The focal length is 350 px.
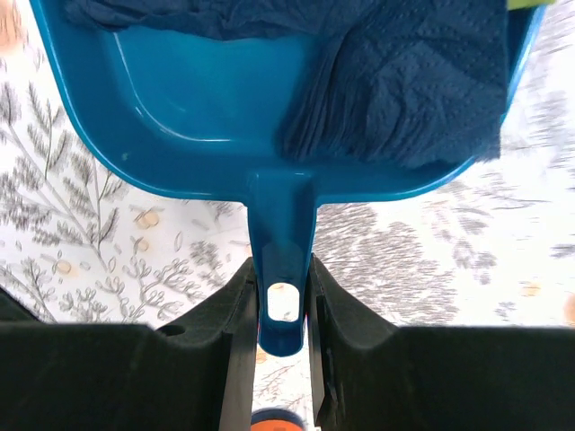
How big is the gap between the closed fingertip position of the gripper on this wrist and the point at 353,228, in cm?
8.3

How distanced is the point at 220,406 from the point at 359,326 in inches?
1.29

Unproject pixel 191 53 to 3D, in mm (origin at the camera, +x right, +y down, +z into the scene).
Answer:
(-43, -75, 158)

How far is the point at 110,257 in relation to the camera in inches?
8.74

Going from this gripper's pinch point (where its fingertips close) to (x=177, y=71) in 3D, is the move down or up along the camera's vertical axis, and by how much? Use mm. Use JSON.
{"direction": "up", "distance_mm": 87}

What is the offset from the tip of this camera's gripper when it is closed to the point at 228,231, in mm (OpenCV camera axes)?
(-35, -12, 68)

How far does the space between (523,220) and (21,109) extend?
0.973 ft

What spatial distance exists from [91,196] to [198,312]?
0.498 ft

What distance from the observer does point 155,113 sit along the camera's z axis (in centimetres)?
16.8

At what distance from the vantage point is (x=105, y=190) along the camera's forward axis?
7.97 inches

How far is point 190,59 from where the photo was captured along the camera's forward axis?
0.159 metres

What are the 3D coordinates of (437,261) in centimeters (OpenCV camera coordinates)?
(9.9, 2.8, 23.3)

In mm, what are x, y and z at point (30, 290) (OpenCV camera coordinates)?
(-170, 47, 231)

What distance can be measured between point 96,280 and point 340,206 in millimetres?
165

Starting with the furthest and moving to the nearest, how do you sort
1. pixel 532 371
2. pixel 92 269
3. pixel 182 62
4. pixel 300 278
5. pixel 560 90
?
pixel 92 269, pixel 560 90, pixel 182 62, pixel 300 278, pixel 532 371

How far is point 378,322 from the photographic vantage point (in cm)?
8.1

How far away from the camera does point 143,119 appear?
0.166 meters

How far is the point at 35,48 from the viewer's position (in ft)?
0.555

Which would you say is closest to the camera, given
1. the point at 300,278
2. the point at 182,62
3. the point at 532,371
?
the point at 532,371

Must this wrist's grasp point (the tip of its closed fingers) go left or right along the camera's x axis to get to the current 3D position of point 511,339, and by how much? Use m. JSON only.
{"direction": "right", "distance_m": 0.023}

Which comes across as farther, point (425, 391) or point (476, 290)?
point (476, 290)

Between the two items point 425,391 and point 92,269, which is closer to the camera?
point 425,391

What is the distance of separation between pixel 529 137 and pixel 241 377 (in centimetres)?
20.4

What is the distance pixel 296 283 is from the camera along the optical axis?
12.5 cm

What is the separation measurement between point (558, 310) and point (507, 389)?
29.3 cm

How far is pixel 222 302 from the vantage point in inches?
3.74
